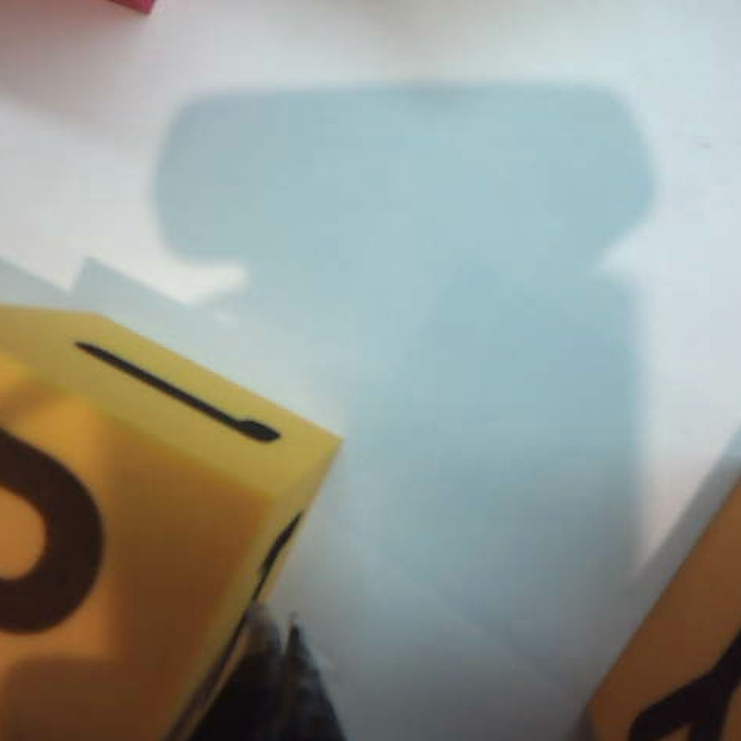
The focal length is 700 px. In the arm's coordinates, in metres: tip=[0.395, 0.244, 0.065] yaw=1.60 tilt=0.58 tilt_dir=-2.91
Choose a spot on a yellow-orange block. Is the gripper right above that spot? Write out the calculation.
Yellow-orange block: pixel (28, 544)
Where the gripper would land: (319, 584)
Gap right in the image ~ -0.024 m
Gap up in the image ~ 0.017 m
Image right, in the arm's axes = (cos(yaw), sin(yaw)) = (cos(1.60), sin(1.60)) = (-0.029, 1.000)
Image up, in the arm's axes = (-sin(yaw), cos(yaw)) = (-1.000, -0.029)
Move = gap right * image right + gap up * image up = -0.024 * (-0.029, 1.000) + 0.017 * (-1.000, -0.029) = (-0.016, -0.024) m
New position = tip + move = (0.395, 0.244) + (-0.016, -0.024) = (0.379, 0.220) m
Distance to move = sqrt((-0.016)**2 + (-0.024)**2) = 0.029 m
Lined up (within 0.02 m)? 0.029 >= 0.02, so no
